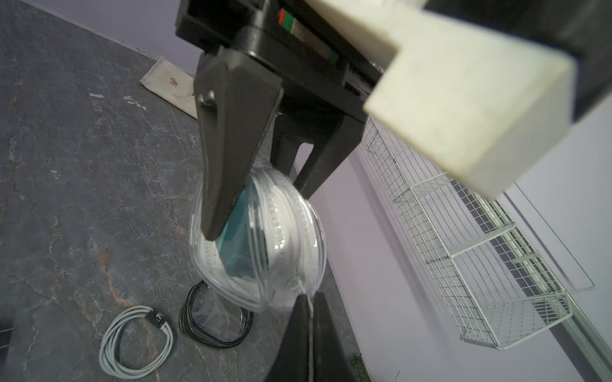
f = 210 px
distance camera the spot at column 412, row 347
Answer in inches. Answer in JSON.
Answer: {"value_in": 17.6}
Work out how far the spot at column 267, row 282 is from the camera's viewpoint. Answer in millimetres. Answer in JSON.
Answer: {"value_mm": 95}
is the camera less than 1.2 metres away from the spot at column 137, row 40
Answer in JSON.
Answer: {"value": true}
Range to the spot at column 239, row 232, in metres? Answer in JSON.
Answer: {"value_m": 0.095}
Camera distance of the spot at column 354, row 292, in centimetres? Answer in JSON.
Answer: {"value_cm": 53.8}
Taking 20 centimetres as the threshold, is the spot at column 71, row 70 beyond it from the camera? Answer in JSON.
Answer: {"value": true}
